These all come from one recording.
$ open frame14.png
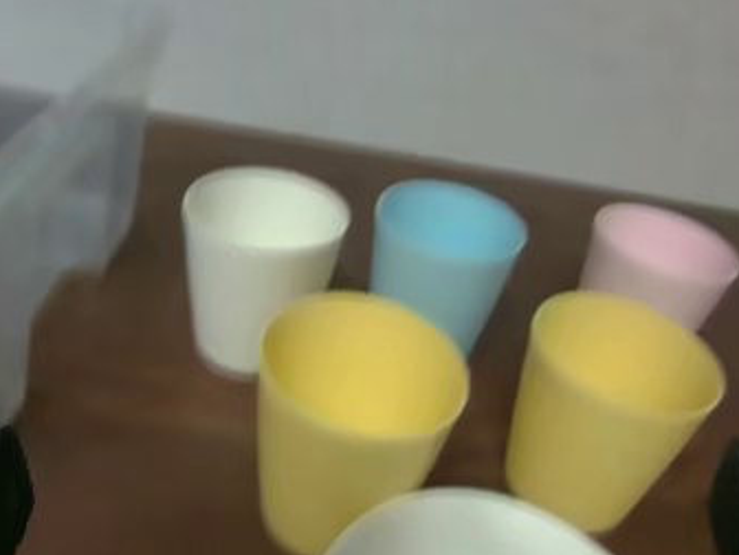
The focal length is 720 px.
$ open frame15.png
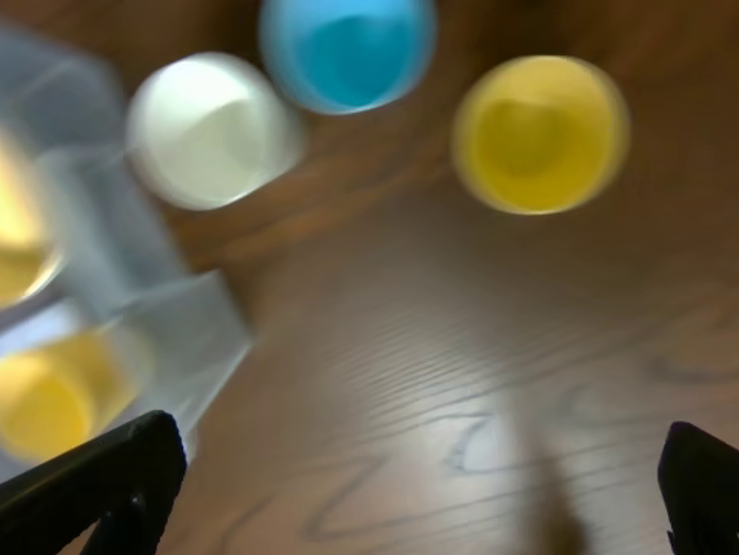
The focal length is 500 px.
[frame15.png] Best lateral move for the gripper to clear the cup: right.
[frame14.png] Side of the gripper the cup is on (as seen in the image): right
